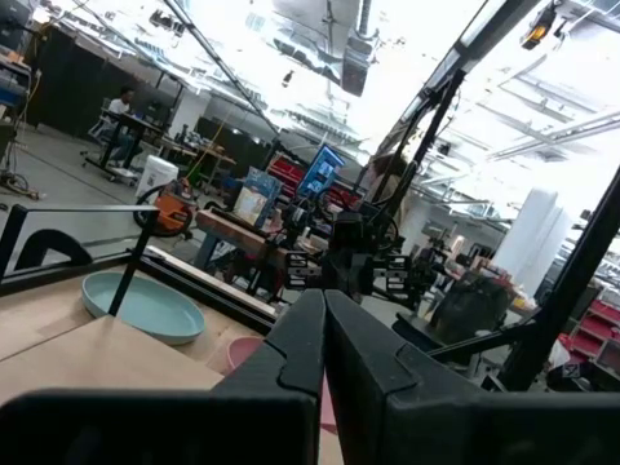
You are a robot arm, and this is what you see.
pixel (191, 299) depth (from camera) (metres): 0.753
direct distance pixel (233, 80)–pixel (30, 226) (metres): 2.807
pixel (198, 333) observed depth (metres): 0.598
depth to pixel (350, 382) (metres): 0.076
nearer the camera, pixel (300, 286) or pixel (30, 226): pixel (300, 286)
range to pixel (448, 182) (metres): 4.684
